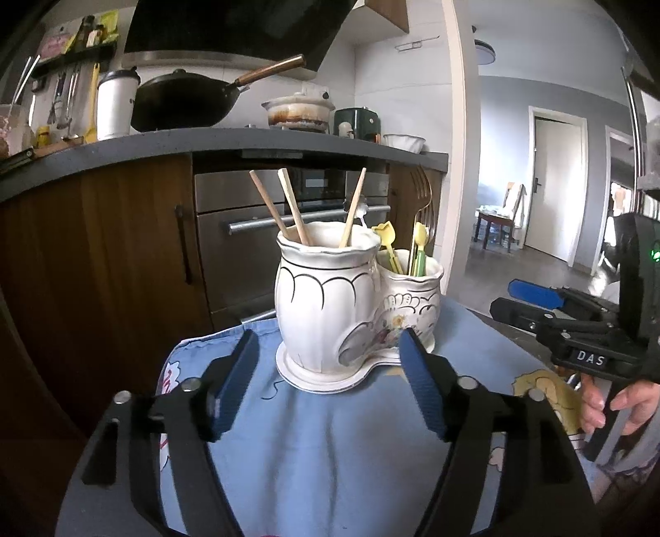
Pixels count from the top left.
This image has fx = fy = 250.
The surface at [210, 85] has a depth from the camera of 44.1 cm.
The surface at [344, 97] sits 118.5 cm from the camera.
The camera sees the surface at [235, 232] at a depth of 44.5 cm.
